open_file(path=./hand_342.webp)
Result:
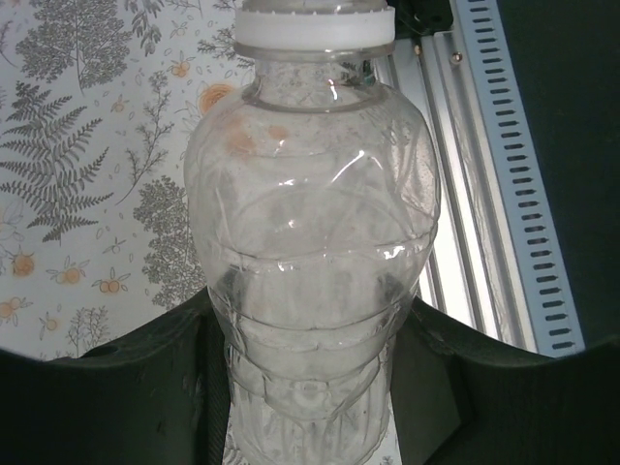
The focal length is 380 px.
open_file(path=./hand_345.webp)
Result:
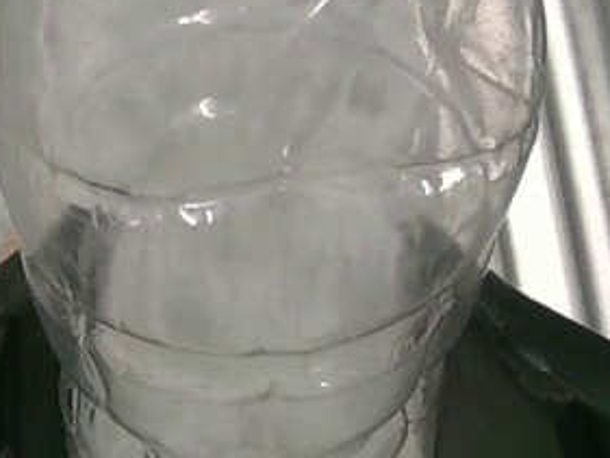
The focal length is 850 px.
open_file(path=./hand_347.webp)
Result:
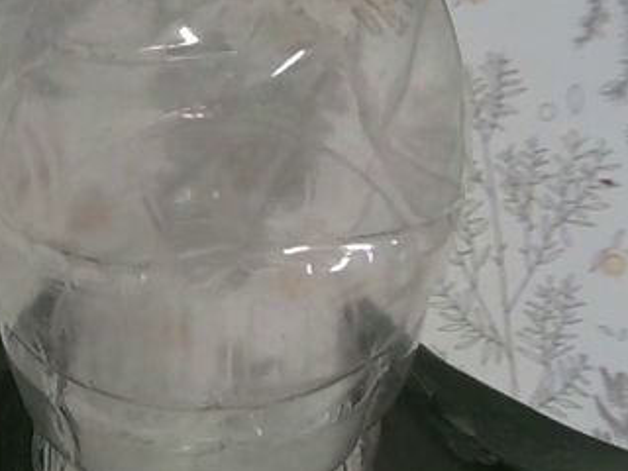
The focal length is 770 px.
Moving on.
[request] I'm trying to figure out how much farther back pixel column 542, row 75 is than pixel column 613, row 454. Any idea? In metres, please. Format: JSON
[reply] {"estimate_m": 0.234}
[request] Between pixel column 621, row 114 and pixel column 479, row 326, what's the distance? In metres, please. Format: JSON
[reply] {"estimate_m": 0.096}
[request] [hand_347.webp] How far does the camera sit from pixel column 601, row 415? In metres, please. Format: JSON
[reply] {"estimate_m": 0.301}
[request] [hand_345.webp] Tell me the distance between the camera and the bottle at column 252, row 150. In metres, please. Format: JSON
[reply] {"estimate_m": 0.073}
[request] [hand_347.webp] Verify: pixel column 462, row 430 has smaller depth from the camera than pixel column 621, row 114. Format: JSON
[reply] {"estimate": true}
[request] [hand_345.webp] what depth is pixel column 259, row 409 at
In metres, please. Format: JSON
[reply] {"estimate_m": 0.084}
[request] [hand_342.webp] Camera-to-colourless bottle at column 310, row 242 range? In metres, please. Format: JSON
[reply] {"estimate_m": 0.072}
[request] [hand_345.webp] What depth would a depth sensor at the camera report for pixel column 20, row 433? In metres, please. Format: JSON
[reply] {"estimate_m": 0.101}
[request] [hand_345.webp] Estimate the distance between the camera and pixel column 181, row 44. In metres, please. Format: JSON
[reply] {"estimate_m": 0.072}
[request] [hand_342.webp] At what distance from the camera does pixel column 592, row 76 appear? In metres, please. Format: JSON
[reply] {"estimate_m": 0.358}
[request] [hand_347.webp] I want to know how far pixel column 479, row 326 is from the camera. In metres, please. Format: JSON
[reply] {"estimate_m": 0.308}
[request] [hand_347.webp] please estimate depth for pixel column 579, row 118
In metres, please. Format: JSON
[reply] {"estimate_m": 0.311}
